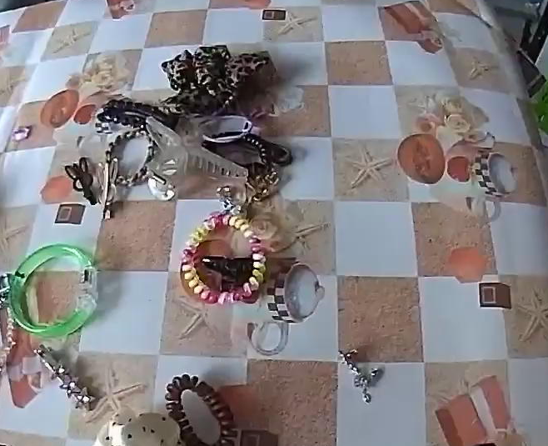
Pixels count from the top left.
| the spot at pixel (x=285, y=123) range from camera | 46.1 centimeters |
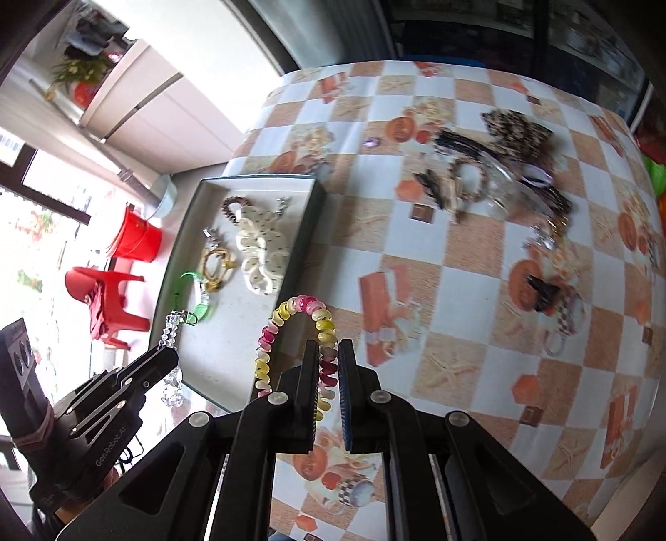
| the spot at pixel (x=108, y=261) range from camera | 133.7 centimeters |
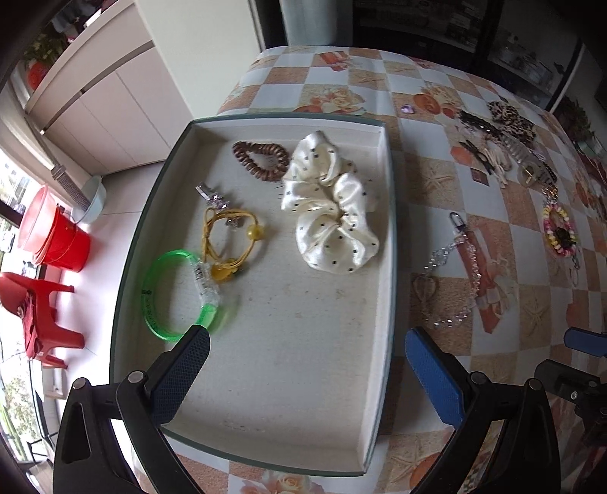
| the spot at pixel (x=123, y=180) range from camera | 101.4 centimeters |
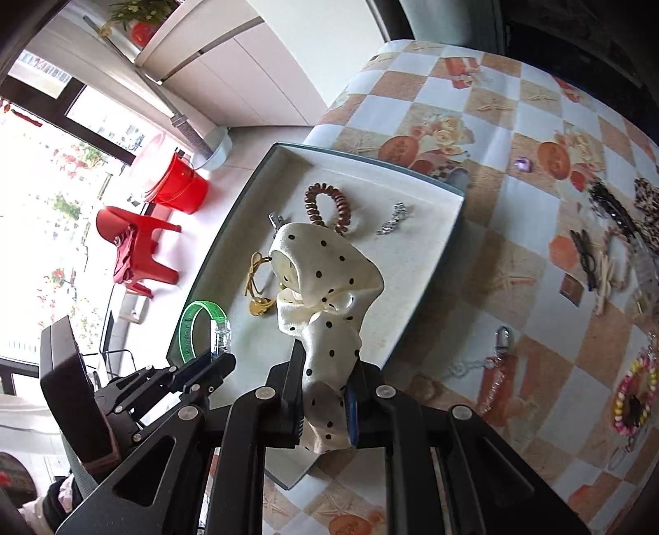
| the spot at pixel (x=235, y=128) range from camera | 138.5 centimeters |
